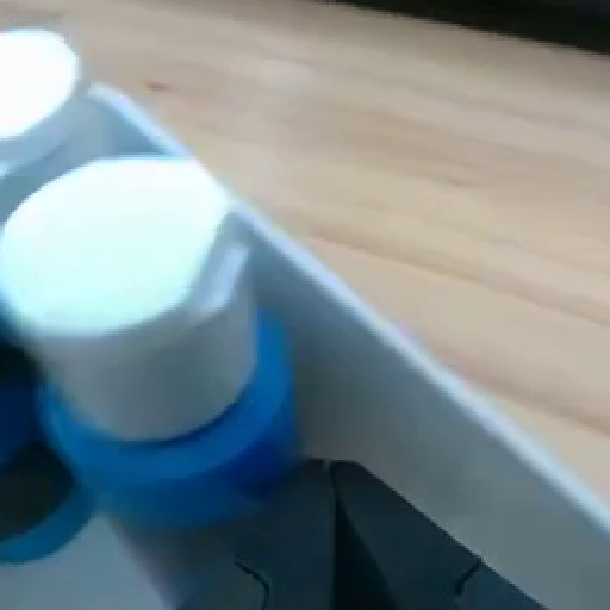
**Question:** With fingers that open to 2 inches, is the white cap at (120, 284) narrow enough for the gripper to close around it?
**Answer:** Yes

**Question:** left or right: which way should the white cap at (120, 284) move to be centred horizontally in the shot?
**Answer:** Right

